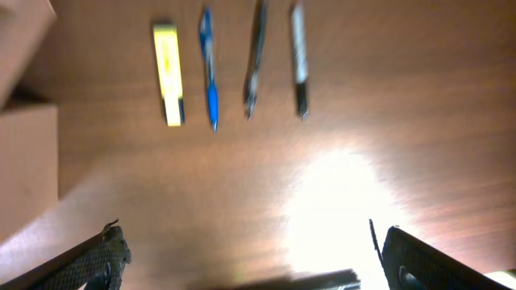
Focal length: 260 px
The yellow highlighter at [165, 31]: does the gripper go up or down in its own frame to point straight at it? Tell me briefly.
The gripper should go up.
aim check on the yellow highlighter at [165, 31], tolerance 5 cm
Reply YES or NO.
NO
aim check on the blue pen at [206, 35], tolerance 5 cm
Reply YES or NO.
NO
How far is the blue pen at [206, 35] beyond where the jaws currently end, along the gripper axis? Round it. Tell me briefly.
27 cm ahead.
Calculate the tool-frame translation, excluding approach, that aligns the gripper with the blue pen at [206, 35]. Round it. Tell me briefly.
Shift 6 cm to the left and 6 cm up.
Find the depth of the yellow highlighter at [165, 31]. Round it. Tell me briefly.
The yellow highlighter at [165, 31] sits about 30 cm away.
